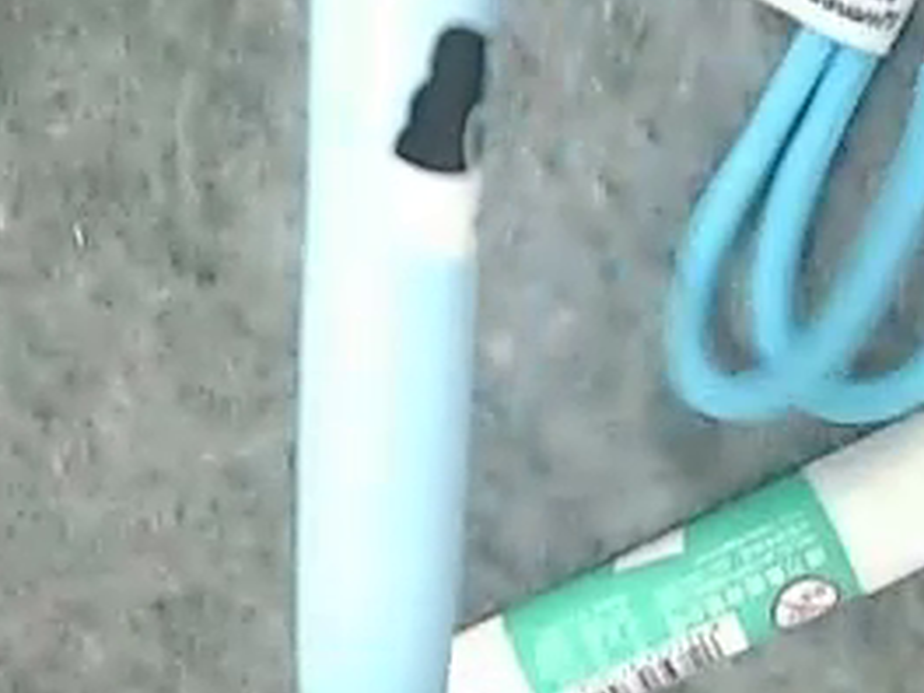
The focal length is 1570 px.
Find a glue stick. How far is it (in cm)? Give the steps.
Position in the image: (736, 617)
Edges: (686, 523), (747, 653)
Apparent size = √((747 - 686)² + (653 - 523)²) = 144 px
Actual size ≈ 2.0 cm
Depth = focal length × actual size / apparent size = 1570 × 2.0 / 144 = 21.8 cm
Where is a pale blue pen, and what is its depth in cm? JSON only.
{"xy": [386, 225], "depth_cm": 9.7}
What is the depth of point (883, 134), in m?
0.21
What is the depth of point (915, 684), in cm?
24.0
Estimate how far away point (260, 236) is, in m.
0.21
